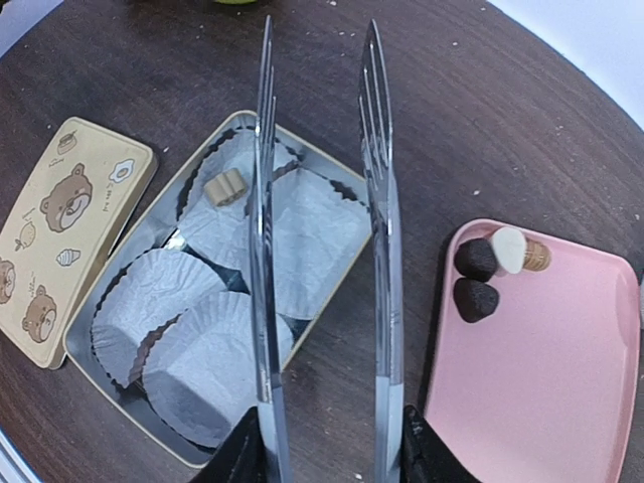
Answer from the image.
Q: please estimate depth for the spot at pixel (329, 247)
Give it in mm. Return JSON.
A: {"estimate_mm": 229}
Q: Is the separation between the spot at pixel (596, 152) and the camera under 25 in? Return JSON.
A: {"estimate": true}
